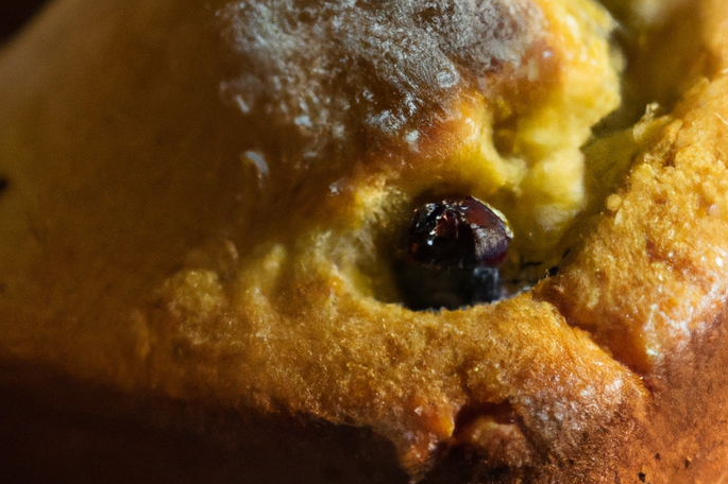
Q: Guess how far the dark purple blueberry at pixel (453, 254) is from the lens.
A: About 15.7 centimeters from the camera.
Q: What depth does the camera see the spot at pixel (575, 142) at?
A: Around 16.9 centimeters.
Q: Compute the norm of the vector from the dark purple blueberry at pixel (453, 254) to the spot at pixel (367, 125).
A: 1.5 centimeters or so.
